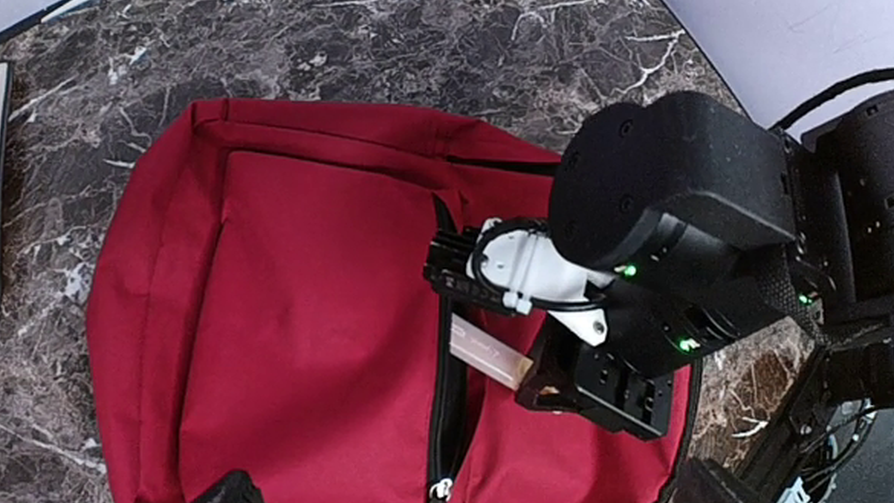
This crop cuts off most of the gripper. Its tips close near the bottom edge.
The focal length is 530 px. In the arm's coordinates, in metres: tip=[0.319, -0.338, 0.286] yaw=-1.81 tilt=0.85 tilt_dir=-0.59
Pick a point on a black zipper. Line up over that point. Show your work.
Black zipper: at (447, 433)
Going straight down, the gripper lands at: (345, 444)
Error right in the image: about 0.060 m
Error up in the image: about 0.006 m
Image right, in the arm's axes = (cos(yaw), sin(yaw)) = (cos(-1.81), sin(-1.81)) = (-0.237, -0.972)
Image up, in the arm's axes = (-sin(yaw), cos(yaw)) = (0.972, -0.237)
Move = error right * image right + error up * image up = 0.060 * (-0.237, -0.972) + 0.006 * (0.972, -0.237) = (-0.008, -0.060) m
Goal = tip + move = (0.319, -0.338) + (-0.008, -0.060) = (0.311, -0.398) m
Distance to move = sqrt((-0.008)^2 + (-0.060)^2) = 0.061 m
Lined up to begin with (within 0.02 m)? 0.061 >= 0.02, so no
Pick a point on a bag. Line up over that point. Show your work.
Bag: at (269, 331)
Going straight down, the gripper lands at: (345, 444)
Error right in the image: about -0.044 m
Error up in the image: about 0.064 m
Image right, in the arm's axes = (cos(yaw), sin(yaw)) = (cos(-1.81), sin(-1.81)) = (-0.237, -0.972)
Image up, in the arm's axes = (-sin(yaw), cos(yaw)) = (0.972, -0.237)
Move = error right * image right + error up * image up = -0.044 * (-0.237, -0.972) + 0.064 * (0.972, -0.237) = (0.073, 0.028) m
Goal = tip + move = (0.319, -0.338) + (0.073, 0.028) = (0.392, -0.310) m
Distance to move = sqrt(0.073^2 + 0.028^2) = 0.078 m
Lined up to begin with (within 0.02 m)? 0.078 >= 0.02, so no
